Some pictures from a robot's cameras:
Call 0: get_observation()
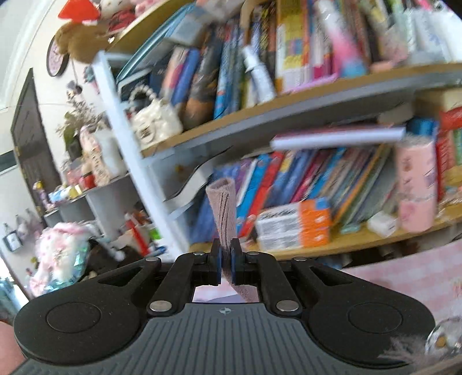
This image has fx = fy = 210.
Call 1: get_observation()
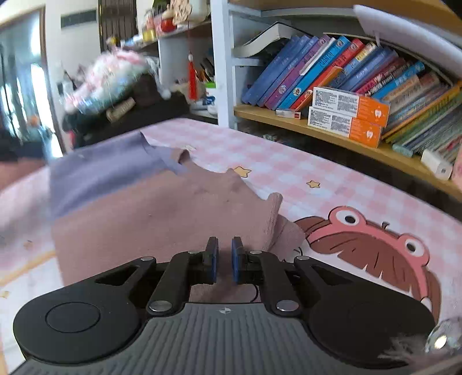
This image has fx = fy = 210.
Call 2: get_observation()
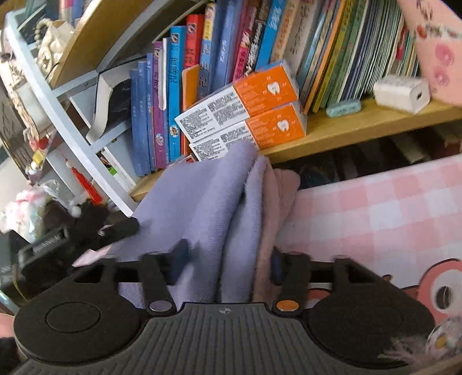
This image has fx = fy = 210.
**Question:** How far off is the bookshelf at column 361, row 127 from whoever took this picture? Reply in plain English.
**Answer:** The camera depth at the bookshelf at column 361, row 127 is 17.1 centimeters.

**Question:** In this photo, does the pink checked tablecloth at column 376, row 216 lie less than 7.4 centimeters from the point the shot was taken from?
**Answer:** no

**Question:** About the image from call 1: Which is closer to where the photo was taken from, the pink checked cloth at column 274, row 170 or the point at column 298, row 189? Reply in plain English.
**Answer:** From the camera's viewpoint, the closer of the pink checked cloth at column 274, row 170 and the point at column 298, row 189 is the point at column 298, row 189.

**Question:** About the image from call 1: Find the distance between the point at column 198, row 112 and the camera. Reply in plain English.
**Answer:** From the lens, the point at column 198, row 112 is about 67.9 centimeters away.

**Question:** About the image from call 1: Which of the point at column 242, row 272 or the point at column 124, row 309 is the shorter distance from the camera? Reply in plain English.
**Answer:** Between the point at column 242, row 272 and the point at column 124, row 309, the one closer to the camera is the point at column 124, row 309.

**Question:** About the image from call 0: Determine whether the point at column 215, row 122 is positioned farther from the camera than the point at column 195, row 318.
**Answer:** yes

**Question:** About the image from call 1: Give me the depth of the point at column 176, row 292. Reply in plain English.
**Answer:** Along the camera's viewing axis, the point at column 176, row 292 is 6.2 centimeters out.

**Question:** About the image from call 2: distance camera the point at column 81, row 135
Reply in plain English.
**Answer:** From the lens, the point at column 81, row 135 is about 32.9 centimeters away.

